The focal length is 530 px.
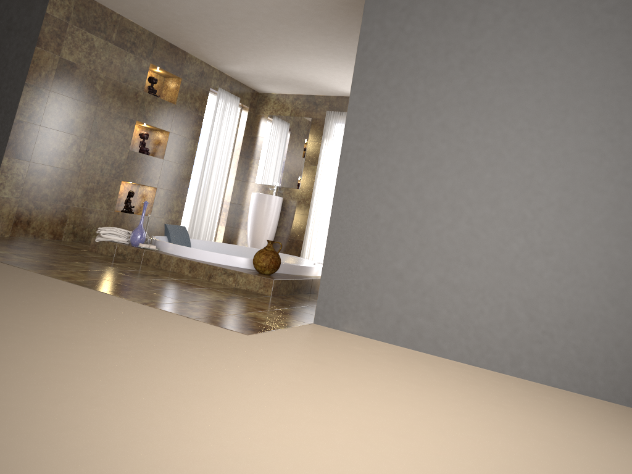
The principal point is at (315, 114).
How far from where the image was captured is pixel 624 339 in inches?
98.9

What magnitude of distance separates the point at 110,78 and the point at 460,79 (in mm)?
4158

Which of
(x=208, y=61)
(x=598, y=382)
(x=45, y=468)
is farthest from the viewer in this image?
(x=208, y=61)

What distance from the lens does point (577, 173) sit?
9.13 feet

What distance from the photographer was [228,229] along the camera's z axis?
7.99m

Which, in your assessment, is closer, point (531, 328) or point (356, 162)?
point (531, 328)

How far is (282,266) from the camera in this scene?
4663 mm

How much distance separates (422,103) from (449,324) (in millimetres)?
1258

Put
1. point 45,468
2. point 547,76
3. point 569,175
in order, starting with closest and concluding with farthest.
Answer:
point 45,468
point 569,175
point 547,76

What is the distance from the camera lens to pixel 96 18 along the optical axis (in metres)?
5.70

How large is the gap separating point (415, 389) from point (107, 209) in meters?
4.71

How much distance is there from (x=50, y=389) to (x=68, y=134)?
442 cm

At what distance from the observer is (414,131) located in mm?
3231

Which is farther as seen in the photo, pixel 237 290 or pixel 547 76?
pixel 237 290

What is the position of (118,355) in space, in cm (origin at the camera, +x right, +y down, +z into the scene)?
(-70, 86, 190)

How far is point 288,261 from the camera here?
19.8ft

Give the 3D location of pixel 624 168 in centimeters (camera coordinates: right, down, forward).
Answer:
(156, 27, 270)

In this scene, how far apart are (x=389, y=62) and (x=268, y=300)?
1.89 meters

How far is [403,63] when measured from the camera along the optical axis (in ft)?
11.1

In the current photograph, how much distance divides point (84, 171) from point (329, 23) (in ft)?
9.96

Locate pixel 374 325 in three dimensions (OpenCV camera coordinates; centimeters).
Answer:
(33, 120, 303)

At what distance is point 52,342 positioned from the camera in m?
1.91

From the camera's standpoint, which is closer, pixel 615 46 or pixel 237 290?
pixel 615 46
